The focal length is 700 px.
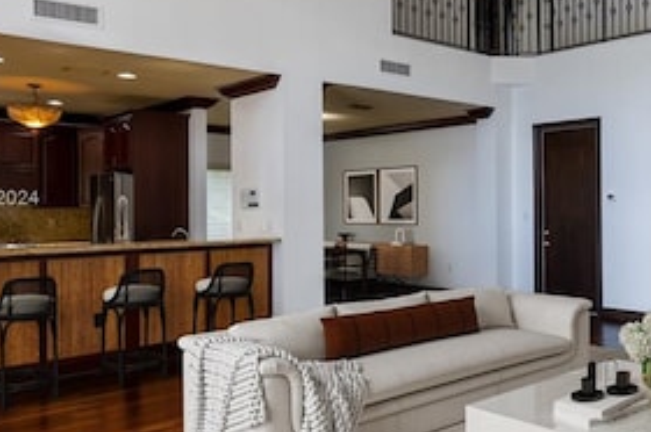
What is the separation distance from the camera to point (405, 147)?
10684mm

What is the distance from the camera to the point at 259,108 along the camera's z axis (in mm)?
7023

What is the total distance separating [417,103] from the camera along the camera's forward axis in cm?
832

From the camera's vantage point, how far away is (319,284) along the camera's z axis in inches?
277

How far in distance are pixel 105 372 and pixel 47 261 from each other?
40.2 inches

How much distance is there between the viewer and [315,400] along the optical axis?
3.51 m

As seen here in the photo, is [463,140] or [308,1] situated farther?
[463,140]

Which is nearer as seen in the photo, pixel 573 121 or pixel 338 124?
pixel 573 121

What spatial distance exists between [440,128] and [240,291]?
4646mm

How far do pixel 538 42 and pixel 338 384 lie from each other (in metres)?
6.76

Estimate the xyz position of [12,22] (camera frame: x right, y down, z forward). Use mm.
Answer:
(-2074, -1351, 5415)

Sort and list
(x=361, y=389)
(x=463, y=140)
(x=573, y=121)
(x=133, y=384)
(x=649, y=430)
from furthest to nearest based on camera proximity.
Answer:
1. (x=463, y=140)
2. (x=573, y=121)
3. (x=133, y=384)
4. (x=361, y=389)
5. (x=649, y=430)

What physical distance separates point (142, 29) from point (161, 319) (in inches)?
93.1

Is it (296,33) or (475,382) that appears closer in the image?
(475,382)

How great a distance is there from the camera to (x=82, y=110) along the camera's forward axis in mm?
9334

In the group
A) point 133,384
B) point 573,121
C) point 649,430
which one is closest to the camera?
point 649,430

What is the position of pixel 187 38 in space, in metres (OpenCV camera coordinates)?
(-1.07, -1.47, 6.10)

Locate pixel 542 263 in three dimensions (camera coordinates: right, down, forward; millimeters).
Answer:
(2768, 611, 8522)

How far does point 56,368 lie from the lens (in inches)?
229

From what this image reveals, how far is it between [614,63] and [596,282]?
2576mm

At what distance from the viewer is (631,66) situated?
733cm

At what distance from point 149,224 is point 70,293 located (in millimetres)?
2291

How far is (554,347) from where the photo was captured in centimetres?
458
